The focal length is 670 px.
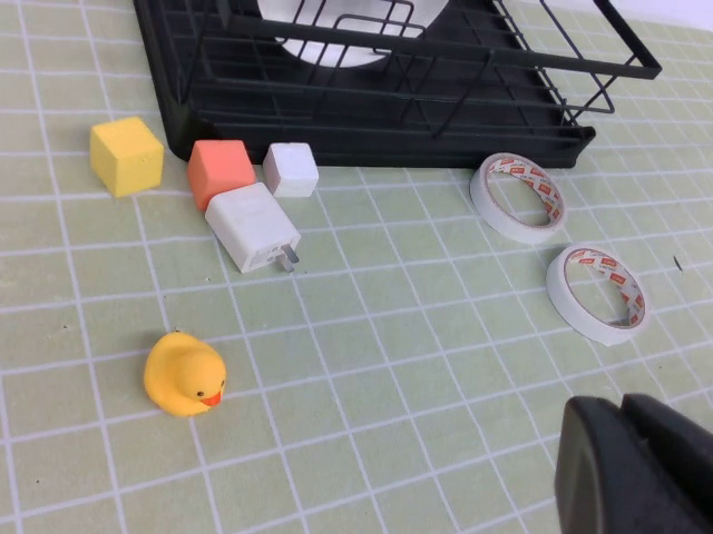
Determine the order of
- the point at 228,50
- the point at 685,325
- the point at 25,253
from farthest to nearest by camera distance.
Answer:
the point at 685,325 → the point at 228,50 → the point at 25,253

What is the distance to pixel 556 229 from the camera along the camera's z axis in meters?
0.604

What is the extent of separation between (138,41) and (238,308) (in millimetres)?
263

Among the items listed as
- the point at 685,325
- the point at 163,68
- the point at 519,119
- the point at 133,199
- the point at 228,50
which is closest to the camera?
the point at 133,199

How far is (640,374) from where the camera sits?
22.17 inches

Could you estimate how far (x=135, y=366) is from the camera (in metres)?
0.403

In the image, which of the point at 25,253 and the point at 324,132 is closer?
the point at 25,253

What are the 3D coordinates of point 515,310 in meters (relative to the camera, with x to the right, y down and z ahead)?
(0.133, 0.029, 0.550)

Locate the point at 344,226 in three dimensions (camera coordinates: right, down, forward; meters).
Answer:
(-0.006, -0.039, 0.533)

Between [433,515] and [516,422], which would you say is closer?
[433,515]

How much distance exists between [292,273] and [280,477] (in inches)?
5.92

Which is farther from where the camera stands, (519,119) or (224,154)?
(519,119)

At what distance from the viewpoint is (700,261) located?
69.0 cm

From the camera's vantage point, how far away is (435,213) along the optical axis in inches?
22.90

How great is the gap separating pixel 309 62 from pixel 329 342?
27.7 cm

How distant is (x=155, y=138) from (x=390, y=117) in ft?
0.744

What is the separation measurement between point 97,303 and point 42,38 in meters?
0.243

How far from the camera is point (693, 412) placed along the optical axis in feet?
1.842

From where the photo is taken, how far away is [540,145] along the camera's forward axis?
2.157 ft

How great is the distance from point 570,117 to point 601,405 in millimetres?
644

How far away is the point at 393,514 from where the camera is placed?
412 millimetres

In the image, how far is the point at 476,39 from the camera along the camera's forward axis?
0.737 metres

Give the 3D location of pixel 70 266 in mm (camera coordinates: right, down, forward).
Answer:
(-176, -6, 424)
